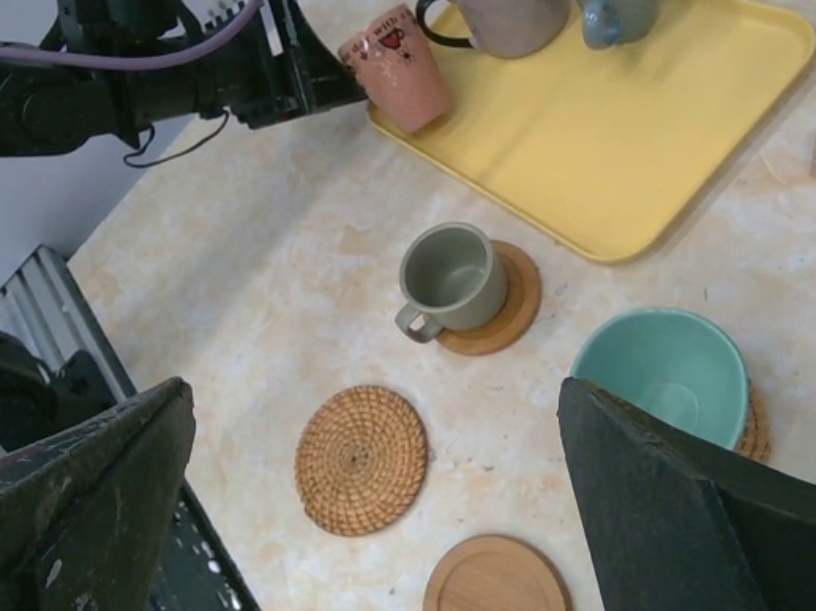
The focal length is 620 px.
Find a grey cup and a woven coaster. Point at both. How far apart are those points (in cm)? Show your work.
Grey cup: at (452, 275), depth ≈ 45.2 cm
Woven coaster: at (360, 452), depth ≈ 44.5 cm
Offset across the image ≈ 14.4 cm
Depth offset = 45.2 − 44.5 = 0.7 cm
Straight-line distance = √(offset across the image² + depth offset²) = √(14.4² + 0.7²) = 14.4 cm
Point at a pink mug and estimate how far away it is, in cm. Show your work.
Location: (389, 57)
Edge pixels: (370, 26), (433, 121)
Span in the image = √((433 − 370)² + (121 − 26)²) = 114 px
True span ≈ 8.7 cm
Depth = focal length × true span / span in the image = 620 × 8.7 / 114 = 47.3 cm
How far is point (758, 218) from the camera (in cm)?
38.8
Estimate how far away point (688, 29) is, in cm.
46.3
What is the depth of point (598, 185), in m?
0.446
